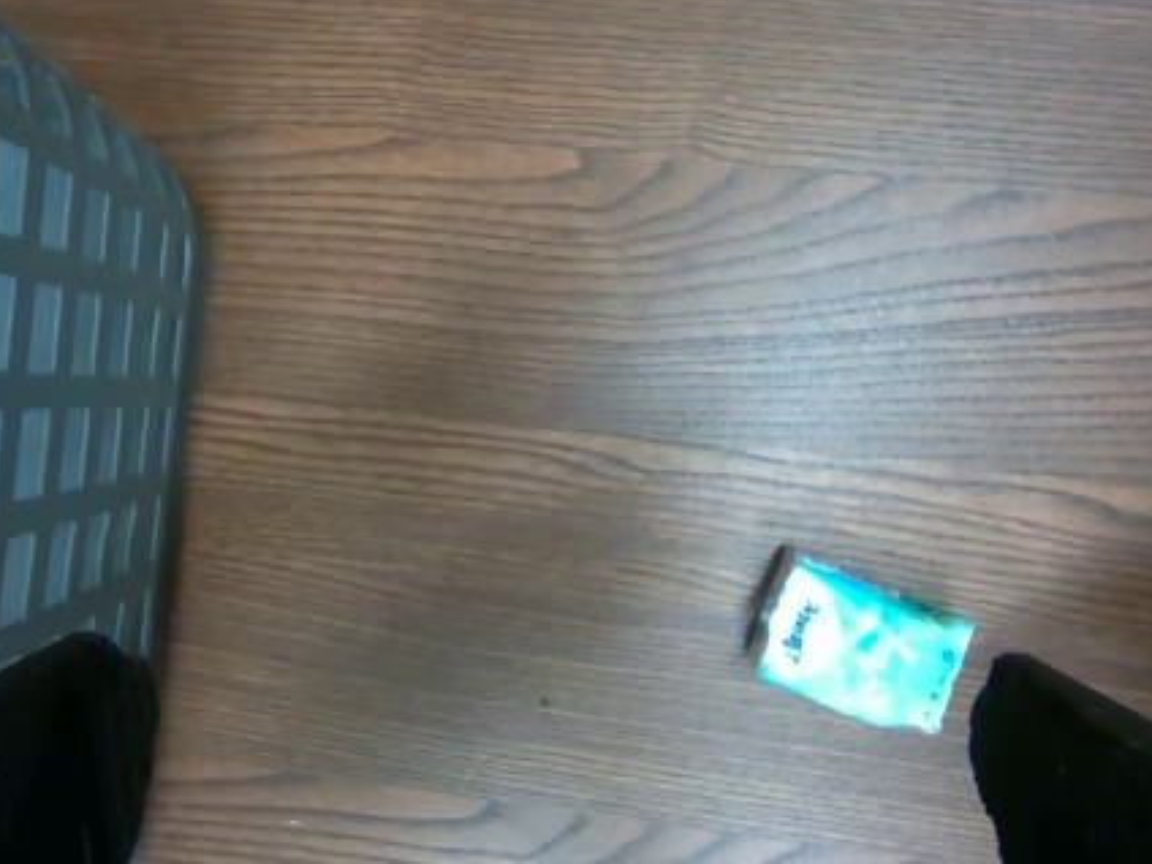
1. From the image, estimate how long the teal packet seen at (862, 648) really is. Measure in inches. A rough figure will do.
3 in.
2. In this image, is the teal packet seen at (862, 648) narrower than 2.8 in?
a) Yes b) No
a
